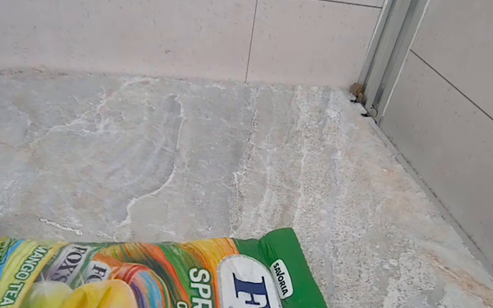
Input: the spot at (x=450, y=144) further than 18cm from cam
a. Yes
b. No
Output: a.
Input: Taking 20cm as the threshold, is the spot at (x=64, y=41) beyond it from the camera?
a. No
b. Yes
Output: b.
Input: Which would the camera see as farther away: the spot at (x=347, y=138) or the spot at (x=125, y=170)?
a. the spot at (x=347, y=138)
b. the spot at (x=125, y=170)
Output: a.
